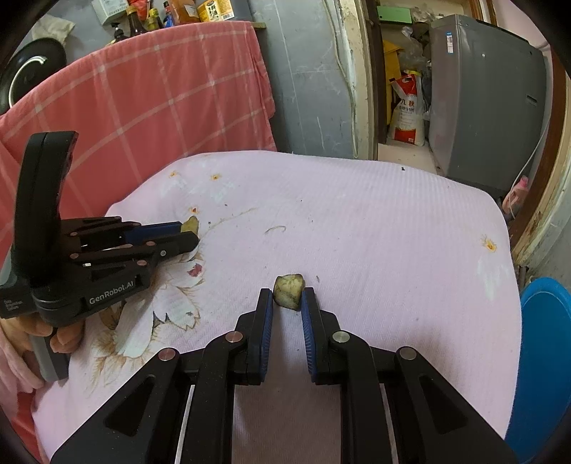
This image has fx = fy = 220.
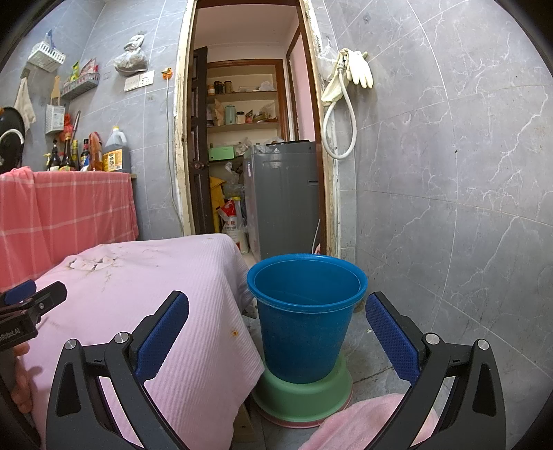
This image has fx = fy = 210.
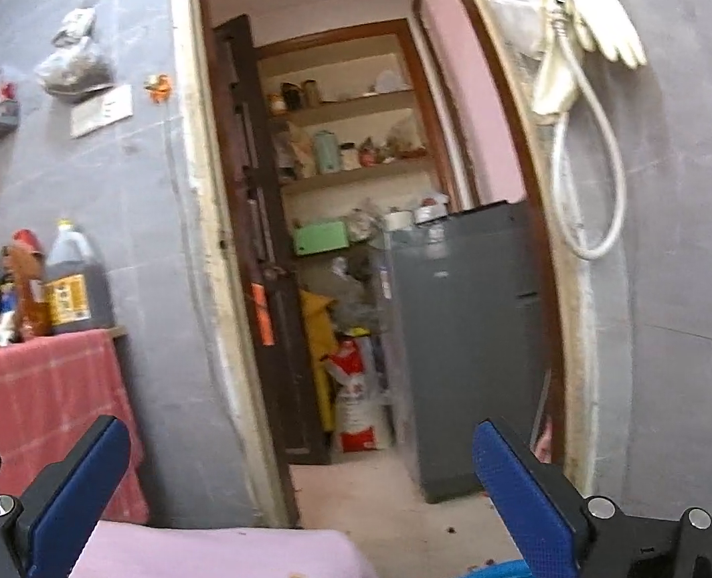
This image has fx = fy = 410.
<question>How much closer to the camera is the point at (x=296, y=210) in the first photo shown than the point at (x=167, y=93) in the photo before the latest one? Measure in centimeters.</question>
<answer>59.2 cm</answer>
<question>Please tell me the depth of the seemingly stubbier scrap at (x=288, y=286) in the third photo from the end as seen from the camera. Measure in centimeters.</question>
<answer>11.5 cm</answer>
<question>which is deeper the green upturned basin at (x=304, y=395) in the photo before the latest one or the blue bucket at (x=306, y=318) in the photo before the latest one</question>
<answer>the green upturned basin</answer>
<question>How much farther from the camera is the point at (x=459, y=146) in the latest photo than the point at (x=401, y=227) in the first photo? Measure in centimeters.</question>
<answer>170.1 cm</answer>
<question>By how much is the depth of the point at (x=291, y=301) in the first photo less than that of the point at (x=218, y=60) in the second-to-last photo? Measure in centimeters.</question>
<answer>161.9 cm</answer>
